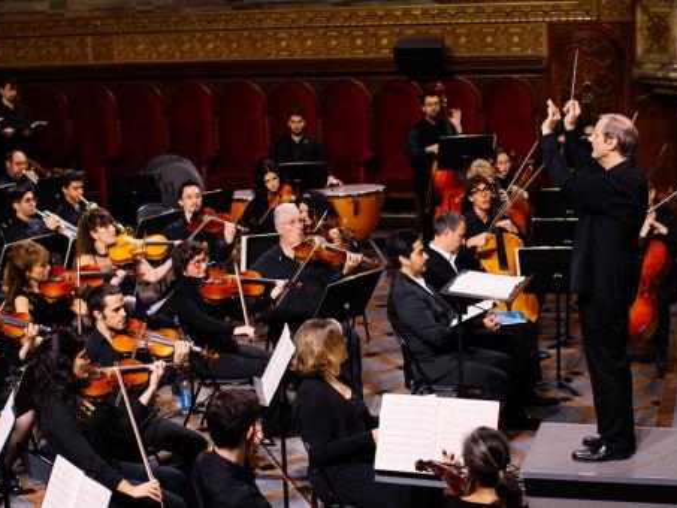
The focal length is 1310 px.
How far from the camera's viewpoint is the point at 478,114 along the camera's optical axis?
1269 cm

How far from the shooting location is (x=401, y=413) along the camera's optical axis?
5.62 metres

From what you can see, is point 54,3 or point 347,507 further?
point 54,3

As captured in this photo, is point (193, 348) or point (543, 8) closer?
point (193, 348)

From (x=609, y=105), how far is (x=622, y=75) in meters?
0.30

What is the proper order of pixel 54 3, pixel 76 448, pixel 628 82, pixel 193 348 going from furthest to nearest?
pixel 54 3
pixel 628 82
pixel 193 348
pixel 76 448

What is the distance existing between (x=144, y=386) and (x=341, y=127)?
6.91 meters

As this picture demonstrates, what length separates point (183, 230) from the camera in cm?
946

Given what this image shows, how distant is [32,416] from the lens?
22.5ft

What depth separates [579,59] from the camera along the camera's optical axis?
1218 cm

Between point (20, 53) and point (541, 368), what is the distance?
7.90m

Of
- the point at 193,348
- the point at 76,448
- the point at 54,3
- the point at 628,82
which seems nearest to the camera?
the point at 76,448

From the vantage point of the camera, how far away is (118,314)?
700cm

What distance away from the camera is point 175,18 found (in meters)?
13.6

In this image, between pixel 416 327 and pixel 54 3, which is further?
pixel 54 3

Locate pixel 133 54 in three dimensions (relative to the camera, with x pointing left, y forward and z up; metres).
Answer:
(2.16, 13.88, 2.10)

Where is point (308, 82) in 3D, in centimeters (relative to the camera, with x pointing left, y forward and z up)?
(30, 1329, 173)

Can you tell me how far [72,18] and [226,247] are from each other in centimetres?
542

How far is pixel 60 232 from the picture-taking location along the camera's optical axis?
9605 millimetres

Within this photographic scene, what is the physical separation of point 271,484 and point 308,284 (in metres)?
1.56

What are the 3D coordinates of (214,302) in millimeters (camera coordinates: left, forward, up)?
(760, 8056, -298)

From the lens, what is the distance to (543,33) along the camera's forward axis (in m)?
12.3

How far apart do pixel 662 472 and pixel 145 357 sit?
10.0 ft
